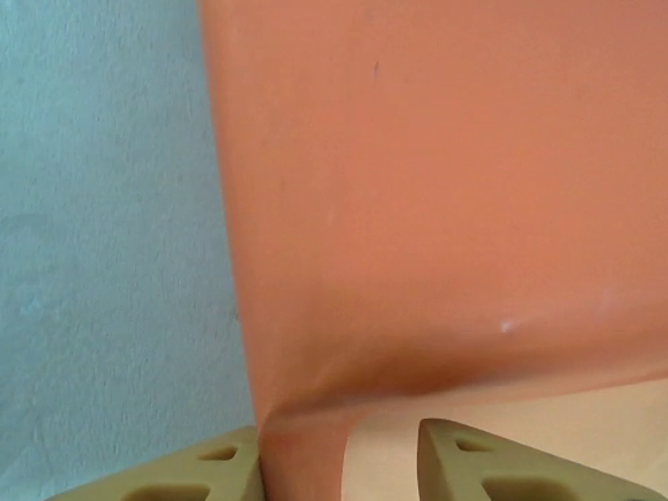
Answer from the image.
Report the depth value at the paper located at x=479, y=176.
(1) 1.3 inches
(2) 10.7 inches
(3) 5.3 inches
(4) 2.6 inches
(3) 5.3 inches
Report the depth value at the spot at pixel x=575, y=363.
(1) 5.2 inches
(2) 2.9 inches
(1) 5.2 inches
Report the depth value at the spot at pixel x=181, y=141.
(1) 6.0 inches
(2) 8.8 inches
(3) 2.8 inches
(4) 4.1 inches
(1) 6.0 inches
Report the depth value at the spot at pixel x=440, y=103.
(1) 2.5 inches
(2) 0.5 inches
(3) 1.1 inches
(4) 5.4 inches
(4) 5.4 inches
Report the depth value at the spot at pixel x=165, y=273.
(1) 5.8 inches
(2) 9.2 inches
(1) 5.8 inches
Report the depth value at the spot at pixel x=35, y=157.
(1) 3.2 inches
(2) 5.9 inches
(2) 5.9 inches
